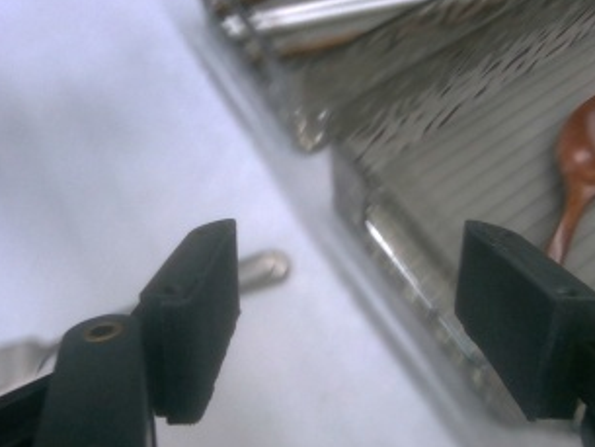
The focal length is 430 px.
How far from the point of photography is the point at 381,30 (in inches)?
7.87

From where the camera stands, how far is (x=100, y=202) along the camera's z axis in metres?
0.266

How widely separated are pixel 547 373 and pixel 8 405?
84mm

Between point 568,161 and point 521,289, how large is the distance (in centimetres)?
19.7

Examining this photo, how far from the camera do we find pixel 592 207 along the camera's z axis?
23.3 cm

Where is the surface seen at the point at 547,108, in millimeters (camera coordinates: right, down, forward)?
(158, -73, 262)

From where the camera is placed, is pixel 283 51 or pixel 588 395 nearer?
pixel 588 395

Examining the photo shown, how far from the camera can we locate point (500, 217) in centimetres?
23.7

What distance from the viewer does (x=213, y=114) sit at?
284 mm

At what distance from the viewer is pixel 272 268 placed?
0.761 ft

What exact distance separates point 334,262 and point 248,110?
12.0 cm

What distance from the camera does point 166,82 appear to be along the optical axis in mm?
298

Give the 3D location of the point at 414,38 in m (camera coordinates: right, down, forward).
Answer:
(0.059, -0.094, 0.211)

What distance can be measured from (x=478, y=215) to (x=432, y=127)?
6.0 cm

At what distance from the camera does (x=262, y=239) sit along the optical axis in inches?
9.70

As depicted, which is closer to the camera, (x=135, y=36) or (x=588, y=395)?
(x=588, y=395)

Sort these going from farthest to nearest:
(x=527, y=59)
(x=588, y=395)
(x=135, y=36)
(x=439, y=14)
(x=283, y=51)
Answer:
1. (x=135, y=36)
2. (x=283, y=51)
3. (x=527, y=59)
4. (x=439, y=14)
5. (x=588, y=395)

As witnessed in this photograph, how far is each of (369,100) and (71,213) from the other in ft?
0.635

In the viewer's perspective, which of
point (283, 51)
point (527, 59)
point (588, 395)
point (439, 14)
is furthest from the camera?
point (283, 51)

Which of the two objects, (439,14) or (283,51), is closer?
(439,14)

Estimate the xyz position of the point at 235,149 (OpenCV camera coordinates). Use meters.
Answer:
(-0.040, -0.047, 0.272)

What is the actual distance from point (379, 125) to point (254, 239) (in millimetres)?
94

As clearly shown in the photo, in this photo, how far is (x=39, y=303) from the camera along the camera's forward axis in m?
0.243
